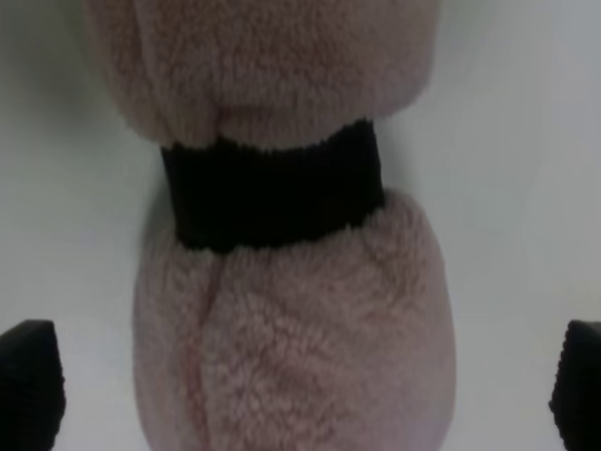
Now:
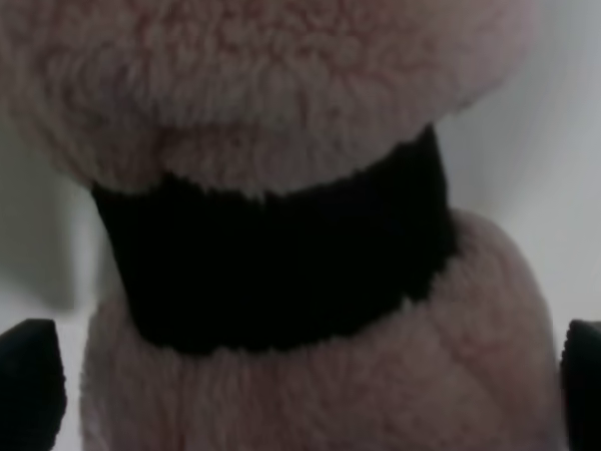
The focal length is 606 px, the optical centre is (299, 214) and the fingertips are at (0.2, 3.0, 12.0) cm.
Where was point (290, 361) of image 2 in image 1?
[278, 251]
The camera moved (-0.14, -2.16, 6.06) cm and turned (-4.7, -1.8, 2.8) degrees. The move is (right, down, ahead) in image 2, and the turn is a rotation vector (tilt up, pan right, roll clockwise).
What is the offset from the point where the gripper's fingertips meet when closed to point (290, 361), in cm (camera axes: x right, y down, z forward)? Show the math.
Same point in image 1: (278, 251)
Lens distortion: small
With the camera's turn undone = (278, 251) rotated by (4.7, 1.8, -2.8) degrees = (298, 202)
Shift in y = 202 - 361 = -159 px
Pixels from centre = 202 - 214 = -12 px
Depth = (focal length * move down - pixels from centre * move ahead) / shift = (606 * (-2.16) - (-12) * 6.06) / (-159) = (-1308.96 - (-72.72)) / (-159) = -1236.24 / (-159) = 7.8 cm
Right of the camera = (x - centre x) * depth / focal length = (290 - 299) * 7.8 / 606 = -0.1 cm
Down from the camera = (y - centre y) * depth / focal length = (361 - 214) * 7.8 / 606 = 1.9 cm
Offset = (right, down, depth) - fingertips = (-0.1, 1.9, 7.8) - (0.2, 3.0, 12.0) = (-0.3, -1.1, -4.2) cm
Is that point where the fingertips would close? no
